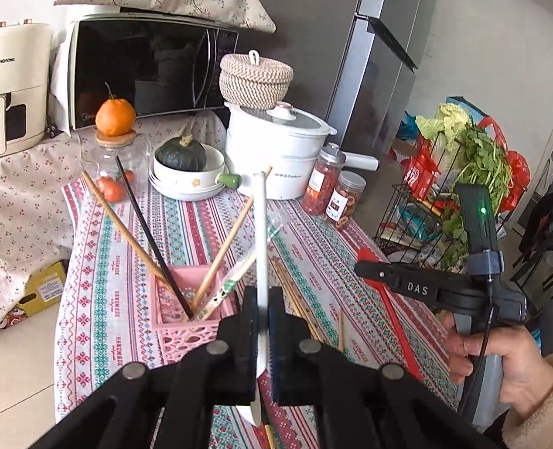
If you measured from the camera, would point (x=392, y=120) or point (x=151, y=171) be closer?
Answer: point (x=151, y=171)
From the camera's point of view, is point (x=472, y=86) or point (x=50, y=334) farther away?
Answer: point (x=472, y=86)
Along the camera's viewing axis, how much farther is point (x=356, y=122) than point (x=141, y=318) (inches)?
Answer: 18.1
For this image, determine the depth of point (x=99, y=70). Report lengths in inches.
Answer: 15.2
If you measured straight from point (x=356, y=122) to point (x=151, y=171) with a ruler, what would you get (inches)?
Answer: 23.5
